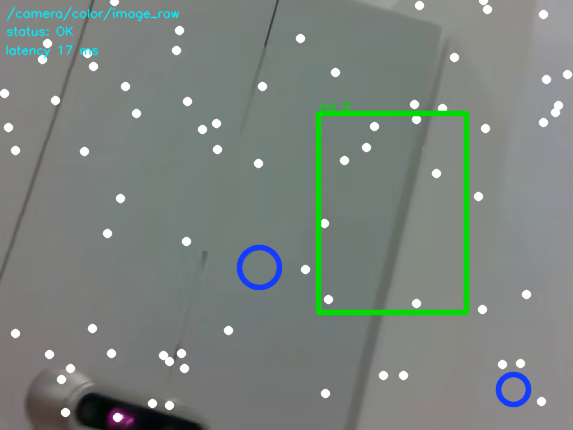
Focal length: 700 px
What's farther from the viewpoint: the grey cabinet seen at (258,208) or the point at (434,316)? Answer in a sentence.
The farther one is the grey cabinet seen at (258,208).

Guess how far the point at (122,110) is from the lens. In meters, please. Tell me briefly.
Maybe 1.38 m.

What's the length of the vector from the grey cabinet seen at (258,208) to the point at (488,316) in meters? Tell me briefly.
Roughly 0.56 m in a straight line.

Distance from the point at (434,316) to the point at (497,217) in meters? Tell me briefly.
~0.21 m

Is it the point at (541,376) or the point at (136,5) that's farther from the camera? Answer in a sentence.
The point at (136,5) lies farther out.

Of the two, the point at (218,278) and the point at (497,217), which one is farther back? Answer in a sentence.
The point at (218,278) is the farther one.

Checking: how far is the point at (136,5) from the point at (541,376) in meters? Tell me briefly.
Best guess: 1.03 m.

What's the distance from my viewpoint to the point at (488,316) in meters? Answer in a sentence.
The camera is 0.96 m from the point at (488,316).

